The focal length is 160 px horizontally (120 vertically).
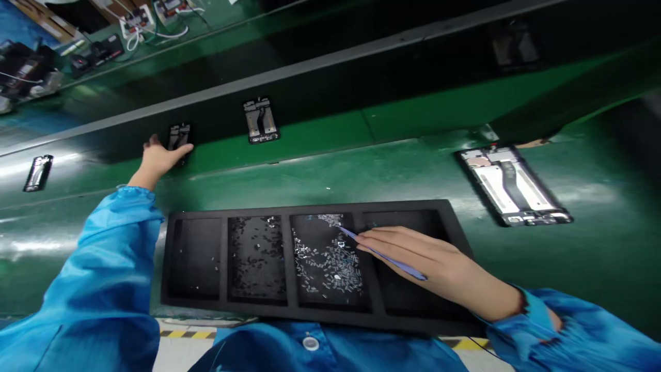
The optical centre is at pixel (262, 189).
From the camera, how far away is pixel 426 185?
285 mm

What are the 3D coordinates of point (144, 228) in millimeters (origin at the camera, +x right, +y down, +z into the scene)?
(-208, 92, 290)

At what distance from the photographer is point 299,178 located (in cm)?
33.4

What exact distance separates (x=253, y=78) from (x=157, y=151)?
356 millimetres

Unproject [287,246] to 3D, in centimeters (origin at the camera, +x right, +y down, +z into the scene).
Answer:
(4.3, 12.7, 27.7)

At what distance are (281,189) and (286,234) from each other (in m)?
0.116

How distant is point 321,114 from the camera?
37.0 cm

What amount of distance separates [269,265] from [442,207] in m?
0.299

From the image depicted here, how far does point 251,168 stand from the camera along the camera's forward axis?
37.1 centimetres

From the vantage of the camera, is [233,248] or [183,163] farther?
[183,163]

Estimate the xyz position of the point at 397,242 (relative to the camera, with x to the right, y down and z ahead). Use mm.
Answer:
(162, 84, 196)

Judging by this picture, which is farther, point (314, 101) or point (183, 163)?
point (183, 163)

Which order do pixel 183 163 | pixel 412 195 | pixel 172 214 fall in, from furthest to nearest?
pixel 183 163 > pixel 172 214 > pixel 412 195

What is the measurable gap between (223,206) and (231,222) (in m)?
0.050

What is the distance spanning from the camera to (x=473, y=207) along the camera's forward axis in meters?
0.265

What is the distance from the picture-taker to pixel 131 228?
0.266 m

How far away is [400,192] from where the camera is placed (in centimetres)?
28.6

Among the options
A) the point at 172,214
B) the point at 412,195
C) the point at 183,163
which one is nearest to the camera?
the point at 412,195

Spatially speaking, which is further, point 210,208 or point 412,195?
point 210,208

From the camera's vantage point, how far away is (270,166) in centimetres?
35.8

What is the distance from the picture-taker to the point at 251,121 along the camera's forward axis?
40.6 centimetres

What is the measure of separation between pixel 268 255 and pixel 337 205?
17.1 cm

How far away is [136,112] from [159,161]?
320mm
